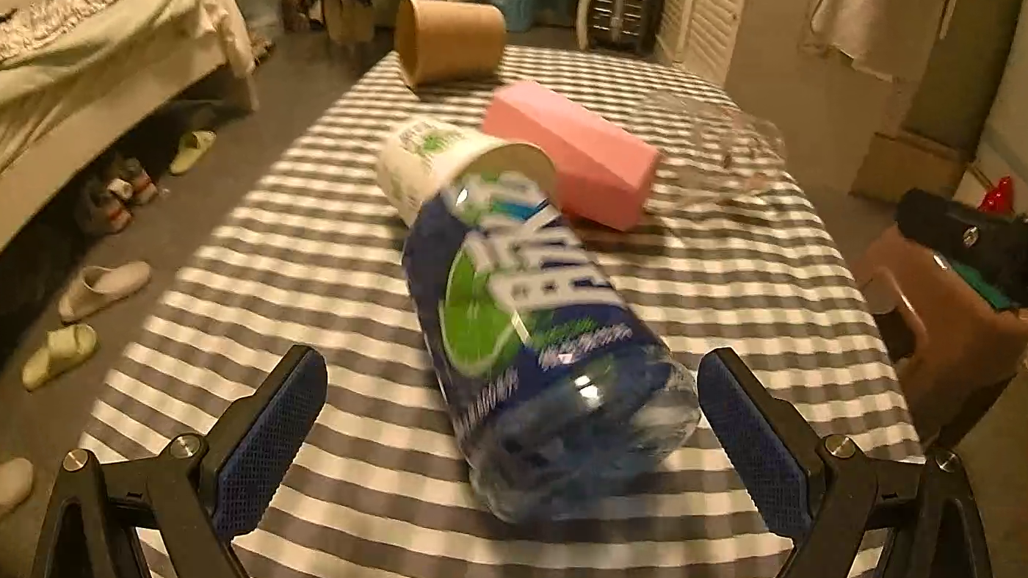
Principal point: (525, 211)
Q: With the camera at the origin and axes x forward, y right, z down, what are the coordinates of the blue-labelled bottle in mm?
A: (98, 13, 41)
